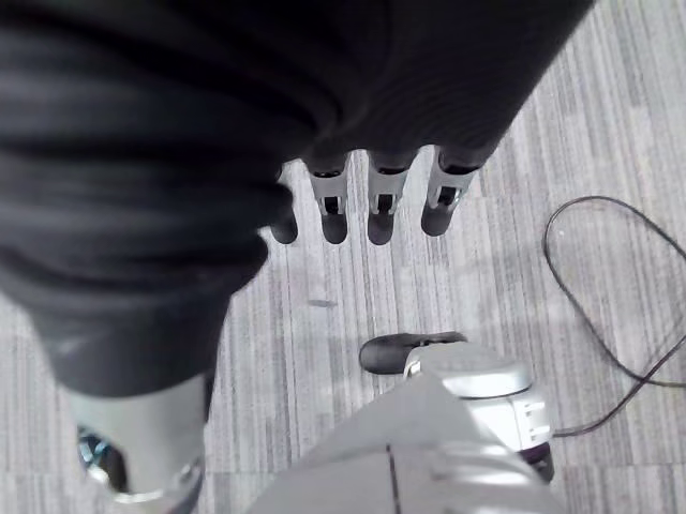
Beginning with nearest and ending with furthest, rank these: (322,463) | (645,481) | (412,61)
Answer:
(412,61)
(322,463)
(645,481)

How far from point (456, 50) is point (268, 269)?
59.2 centimetres

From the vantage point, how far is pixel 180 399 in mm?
96

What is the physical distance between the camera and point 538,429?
24.4 centimetres

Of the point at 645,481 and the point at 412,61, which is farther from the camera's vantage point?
the point at 645,481

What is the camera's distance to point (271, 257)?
0.637 meters

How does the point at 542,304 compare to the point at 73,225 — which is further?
the point at 542,304

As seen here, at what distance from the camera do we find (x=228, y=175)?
0.063 m

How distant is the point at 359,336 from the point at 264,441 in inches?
10.68

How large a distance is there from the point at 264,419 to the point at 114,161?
654mm

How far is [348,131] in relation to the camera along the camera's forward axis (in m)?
0.087

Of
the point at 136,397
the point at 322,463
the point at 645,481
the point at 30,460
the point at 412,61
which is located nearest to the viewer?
the point at 412,61

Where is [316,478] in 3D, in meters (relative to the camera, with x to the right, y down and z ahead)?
(-0.005, 0.103, 0.173)

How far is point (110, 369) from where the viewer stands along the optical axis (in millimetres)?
83

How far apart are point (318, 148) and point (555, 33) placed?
2.27 inches

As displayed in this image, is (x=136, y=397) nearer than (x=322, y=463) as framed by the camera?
Yes

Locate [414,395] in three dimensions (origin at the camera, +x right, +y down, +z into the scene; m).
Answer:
(0.057, 0.080, 0.225)

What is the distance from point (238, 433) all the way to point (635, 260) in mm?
770

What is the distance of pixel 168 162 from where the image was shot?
0.198 feet

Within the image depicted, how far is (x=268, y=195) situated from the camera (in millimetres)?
70

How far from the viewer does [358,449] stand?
186mm

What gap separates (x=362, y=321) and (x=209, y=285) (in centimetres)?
55.2

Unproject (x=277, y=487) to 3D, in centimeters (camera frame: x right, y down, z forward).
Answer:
(-2.6, 11.2, 18.0)
